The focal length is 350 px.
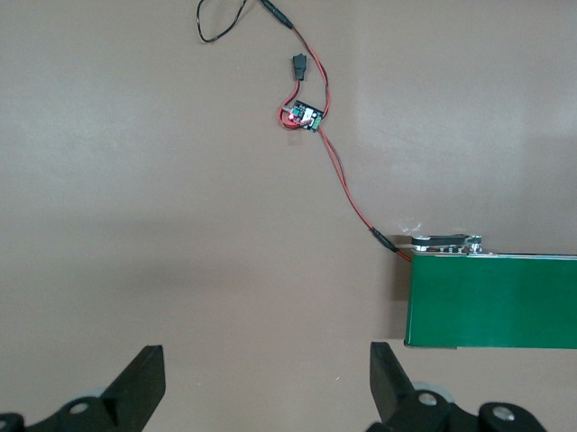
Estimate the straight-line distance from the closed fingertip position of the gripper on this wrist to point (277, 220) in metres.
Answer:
0.432

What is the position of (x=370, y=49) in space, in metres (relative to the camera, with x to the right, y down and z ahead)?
(0.126, -0.273, 0.556)

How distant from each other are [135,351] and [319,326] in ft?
1.085

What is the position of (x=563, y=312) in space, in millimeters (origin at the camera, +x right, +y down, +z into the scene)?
(431, 147, 548)

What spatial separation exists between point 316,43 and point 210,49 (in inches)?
6.67

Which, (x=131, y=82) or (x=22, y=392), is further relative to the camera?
(x=22, y=392)

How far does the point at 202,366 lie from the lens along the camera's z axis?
625mm

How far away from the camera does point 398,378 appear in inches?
4.63

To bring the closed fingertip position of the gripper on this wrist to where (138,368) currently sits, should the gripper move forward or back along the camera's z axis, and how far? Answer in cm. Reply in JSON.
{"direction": "back", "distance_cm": 3.7}

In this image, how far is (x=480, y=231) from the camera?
0.601 metres

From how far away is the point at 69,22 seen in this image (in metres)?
0.542

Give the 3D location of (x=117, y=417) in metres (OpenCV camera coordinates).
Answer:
(-0.056, 0.064, 0.111)

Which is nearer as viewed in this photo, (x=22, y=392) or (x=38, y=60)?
(x=38, y=60)

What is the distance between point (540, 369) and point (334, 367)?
1.252 feet

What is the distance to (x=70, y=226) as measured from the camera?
58.6cm

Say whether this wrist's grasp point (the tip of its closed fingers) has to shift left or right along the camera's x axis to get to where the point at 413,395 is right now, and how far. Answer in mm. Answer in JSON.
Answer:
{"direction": "right", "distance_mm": 48}

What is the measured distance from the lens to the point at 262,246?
1.959 ft

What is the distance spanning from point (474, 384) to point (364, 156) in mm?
469

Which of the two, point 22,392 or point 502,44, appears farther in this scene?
point 22,392

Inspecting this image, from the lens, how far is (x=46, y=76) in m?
0.552

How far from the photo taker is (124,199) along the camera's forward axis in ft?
1.909

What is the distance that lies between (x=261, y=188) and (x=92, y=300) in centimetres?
35.4

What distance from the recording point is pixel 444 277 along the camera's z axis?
541 millimetres

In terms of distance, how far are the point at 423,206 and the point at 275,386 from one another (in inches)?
16.36

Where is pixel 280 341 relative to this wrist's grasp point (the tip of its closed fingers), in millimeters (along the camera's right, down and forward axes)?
(-8, 155, 457)
